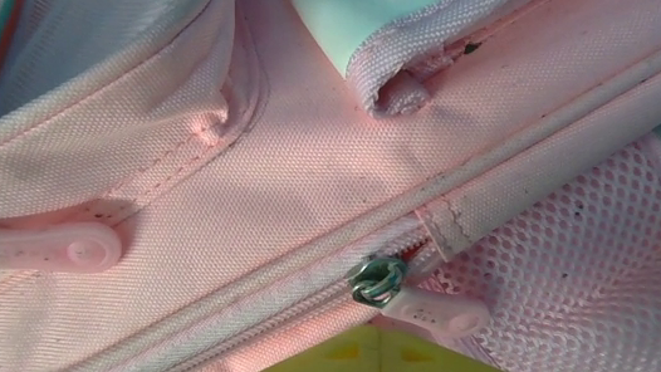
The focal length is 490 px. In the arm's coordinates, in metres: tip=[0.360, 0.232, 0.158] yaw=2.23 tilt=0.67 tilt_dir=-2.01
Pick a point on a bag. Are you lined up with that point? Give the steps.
Bag: at (530, 184)
Where the gripper would land if it went straight down: (413, 332)
Error right in the picture ≈ 0.027 m
Error up in the picture ≈ 0.033 m
Picture right, in the arm's axes = (cos(yaw), sin(yaw)) = (cos(2.23), sin(2.23)) = (-0.612, 0.790)
Picture up, in the arm's axes = (-sin(yaw), cos(yaw)) = (-0.790, -0.612)
Move = error right × picture right + error up × picture up = 0.027 × (-0.612, 0.790) + 0.033 × (-0.790, -0.612) = (-0.043, 0.001) m
New position = tip + move = (0.360, 0.232) + (-0.043, 0.001) = (0.317, 0.233) m
Distance to move = √((-0.043)² + 0.001²) = 0.043 m
Lined up (within 0.02 m)? 0.043 ≥ 0.02, so no
